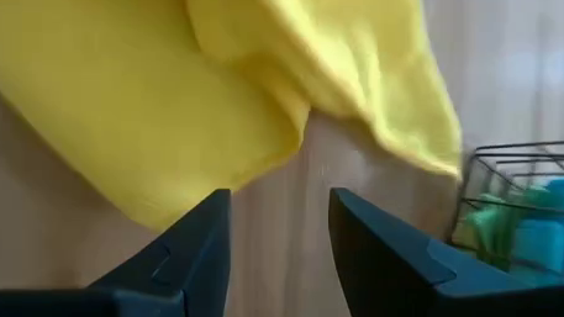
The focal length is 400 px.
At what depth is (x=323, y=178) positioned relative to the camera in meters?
0.196

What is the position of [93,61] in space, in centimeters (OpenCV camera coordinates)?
(-6.3, -3.2, 12.6)

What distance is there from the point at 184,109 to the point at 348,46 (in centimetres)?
8.6

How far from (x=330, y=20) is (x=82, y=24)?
0.345ft

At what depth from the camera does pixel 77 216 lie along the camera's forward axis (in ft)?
0.426

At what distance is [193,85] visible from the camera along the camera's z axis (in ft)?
0.486

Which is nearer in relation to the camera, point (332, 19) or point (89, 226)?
point (89, 226)

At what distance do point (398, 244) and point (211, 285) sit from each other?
35mm

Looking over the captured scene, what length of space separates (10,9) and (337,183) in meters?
0.153

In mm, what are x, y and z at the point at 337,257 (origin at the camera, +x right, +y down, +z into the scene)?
(13, 24, 101)

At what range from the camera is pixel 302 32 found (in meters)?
0.159

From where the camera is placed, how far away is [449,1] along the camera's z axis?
245 millimetres

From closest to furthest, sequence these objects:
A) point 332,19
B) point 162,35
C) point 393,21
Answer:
point 162,35, point 332,19, point 393,21

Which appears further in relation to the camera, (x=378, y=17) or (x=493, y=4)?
(x=493, y=4)

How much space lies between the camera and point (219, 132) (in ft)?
0.511

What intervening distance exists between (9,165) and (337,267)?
0.334 feet

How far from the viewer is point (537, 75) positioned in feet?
1.045

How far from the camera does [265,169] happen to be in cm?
17.0

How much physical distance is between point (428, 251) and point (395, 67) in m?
0.155

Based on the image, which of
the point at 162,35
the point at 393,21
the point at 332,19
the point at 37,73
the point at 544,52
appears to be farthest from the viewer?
the point at 544,52

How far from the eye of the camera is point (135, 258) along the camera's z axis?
0.066 m

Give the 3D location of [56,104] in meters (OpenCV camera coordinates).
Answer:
(-0.072, -0.017, 0.121)

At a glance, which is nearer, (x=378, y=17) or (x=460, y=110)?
(x=378, y=17)
